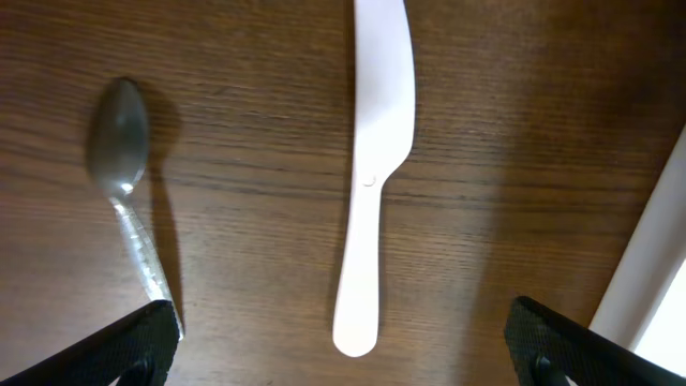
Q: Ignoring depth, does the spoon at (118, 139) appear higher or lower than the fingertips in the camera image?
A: higher
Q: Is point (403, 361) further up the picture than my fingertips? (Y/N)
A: N
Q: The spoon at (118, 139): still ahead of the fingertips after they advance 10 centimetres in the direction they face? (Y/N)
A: N
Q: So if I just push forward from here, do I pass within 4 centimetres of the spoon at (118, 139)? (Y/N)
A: N
